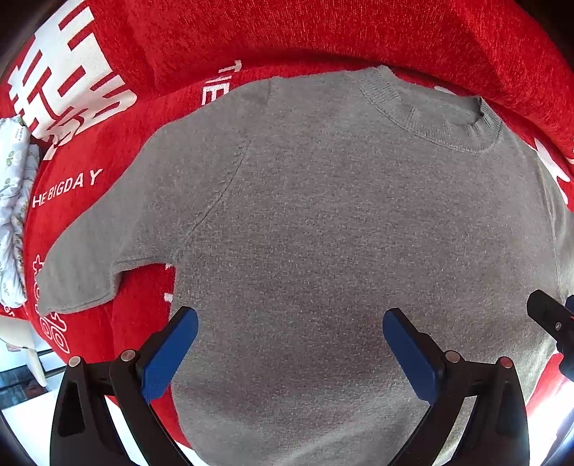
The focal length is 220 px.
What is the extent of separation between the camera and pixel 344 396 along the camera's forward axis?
11.9 centimetres

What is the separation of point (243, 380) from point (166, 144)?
0.205m

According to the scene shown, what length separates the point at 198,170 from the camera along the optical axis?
15.6cm

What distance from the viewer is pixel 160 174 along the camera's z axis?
16.3cm

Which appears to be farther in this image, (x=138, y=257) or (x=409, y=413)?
(x=138, y=257)

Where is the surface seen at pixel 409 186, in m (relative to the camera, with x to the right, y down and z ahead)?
(0.084, -0.039, 0.132)

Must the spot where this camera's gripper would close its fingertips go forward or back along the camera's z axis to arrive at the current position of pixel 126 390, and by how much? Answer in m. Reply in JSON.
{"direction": "back", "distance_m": 0.086}

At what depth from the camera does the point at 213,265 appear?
0.475ft

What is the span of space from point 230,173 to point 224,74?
5.47 inches

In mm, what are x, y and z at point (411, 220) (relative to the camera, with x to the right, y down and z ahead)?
(81, -15, 130)

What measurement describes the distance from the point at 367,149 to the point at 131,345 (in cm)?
27.9

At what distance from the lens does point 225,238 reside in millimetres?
147

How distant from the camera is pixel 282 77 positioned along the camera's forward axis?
16.5 centimetres

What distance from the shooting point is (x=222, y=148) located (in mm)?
155

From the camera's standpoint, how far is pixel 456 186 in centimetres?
12.6

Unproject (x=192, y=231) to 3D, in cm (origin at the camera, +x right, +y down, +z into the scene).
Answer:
(-7.0, -0.9, 15.1)

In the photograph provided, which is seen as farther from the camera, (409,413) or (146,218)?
(146,218)

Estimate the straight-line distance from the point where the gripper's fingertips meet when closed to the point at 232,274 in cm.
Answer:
4.1

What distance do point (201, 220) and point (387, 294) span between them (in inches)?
5.33

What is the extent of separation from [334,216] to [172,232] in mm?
118

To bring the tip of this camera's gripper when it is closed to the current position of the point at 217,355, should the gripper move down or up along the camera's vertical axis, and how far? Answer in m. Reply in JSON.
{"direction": "down", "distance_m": 0.043}

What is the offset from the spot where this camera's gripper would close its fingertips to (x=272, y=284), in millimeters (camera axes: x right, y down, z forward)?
(-10, -9, 7)

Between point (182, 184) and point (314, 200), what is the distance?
10.3 cm

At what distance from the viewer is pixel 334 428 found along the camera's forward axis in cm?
11.6
